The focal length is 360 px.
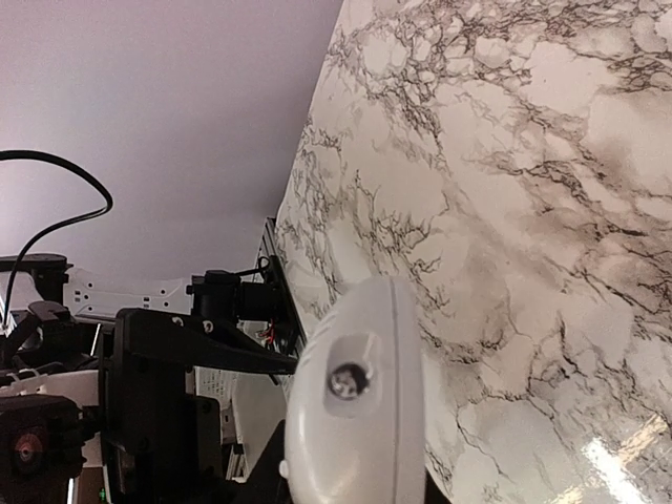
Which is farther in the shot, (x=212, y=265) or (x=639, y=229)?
(x=212, y=265)

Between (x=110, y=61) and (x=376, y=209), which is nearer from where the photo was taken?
(x=376, y=209)

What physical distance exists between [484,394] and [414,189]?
166 mm

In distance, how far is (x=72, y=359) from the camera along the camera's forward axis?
0.187 m

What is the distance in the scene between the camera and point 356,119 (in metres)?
0.398

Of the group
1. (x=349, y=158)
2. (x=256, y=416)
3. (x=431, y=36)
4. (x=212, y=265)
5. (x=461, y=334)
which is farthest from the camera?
(x=212, y=265)

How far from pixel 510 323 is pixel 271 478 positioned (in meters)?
0.166

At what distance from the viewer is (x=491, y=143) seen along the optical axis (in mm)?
209

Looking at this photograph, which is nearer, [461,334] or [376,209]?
[461,334]

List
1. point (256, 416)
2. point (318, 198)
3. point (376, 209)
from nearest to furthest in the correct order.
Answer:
point (376, 209) < point (318, 198) < point (256, 416)

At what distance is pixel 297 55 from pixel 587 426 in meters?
0.641

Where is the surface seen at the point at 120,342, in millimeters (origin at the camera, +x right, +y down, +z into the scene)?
(-95, 43, 144)

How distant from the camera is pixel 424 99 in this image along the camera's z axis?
27.9 centimetres

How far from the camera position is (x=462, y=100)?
0.772ft

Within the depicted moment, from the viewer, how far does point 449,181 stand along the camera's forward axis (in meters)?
0.244

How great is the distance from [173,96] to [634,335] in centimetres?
66.9

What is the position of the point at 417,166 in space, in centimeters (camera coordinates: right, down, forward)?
(7.2, -6.7, 28.2)

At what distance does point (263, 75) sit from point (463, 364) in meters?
0.562

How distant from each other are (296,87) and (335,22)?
0.140 meters

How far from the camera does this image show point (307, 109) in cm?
62.9

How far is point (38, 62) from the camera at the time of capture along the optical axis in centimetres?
43.2

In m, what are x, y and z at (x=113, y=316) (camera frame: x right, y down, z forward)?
(-0.301, 0.094, 0.444)

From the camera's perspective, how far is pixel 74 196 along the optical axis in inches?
23.02
